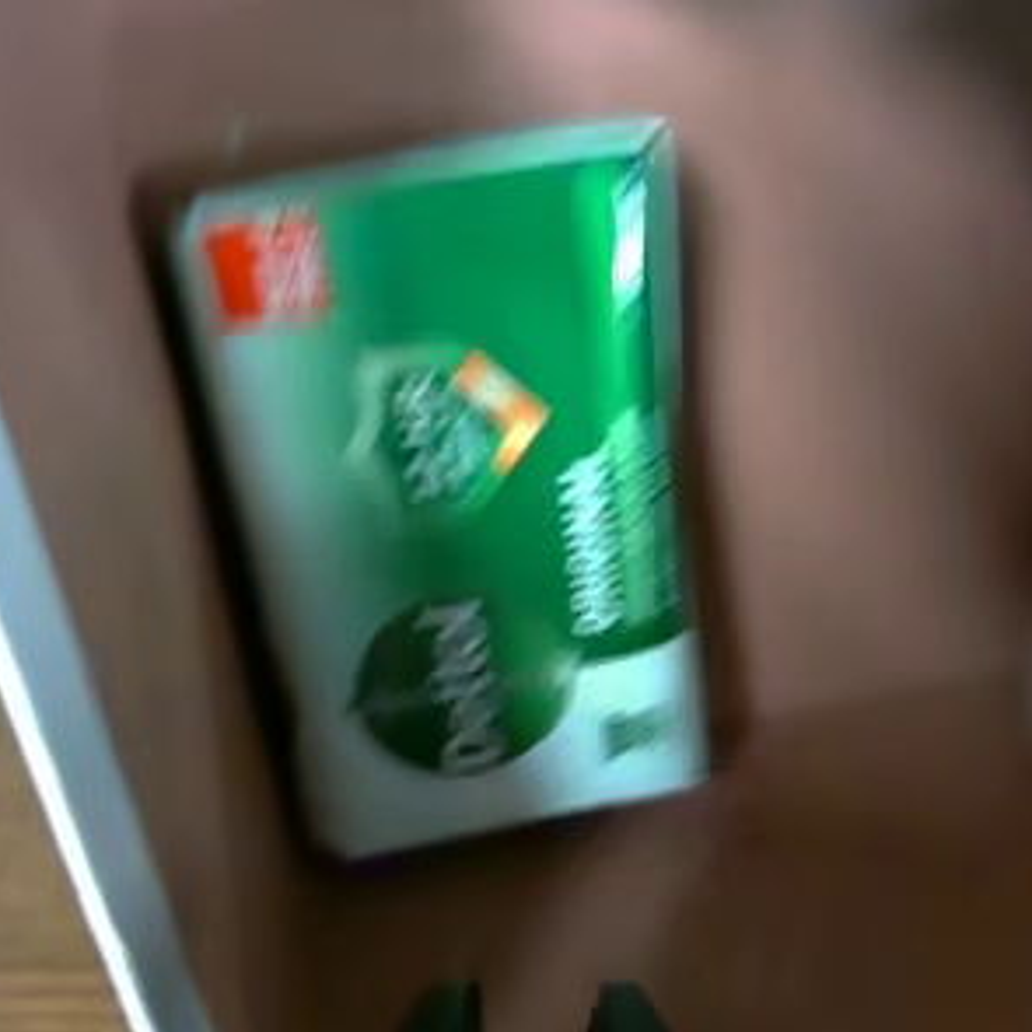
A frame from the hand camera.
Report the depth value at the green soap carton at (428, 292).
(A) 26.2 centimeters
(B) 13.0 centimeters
B
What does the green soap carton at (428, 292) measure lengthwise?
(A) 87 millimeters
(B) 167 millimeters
A
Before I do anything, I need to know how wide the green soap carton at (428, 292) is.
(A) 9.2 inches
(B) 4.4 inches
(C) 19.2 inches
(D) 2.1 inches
D
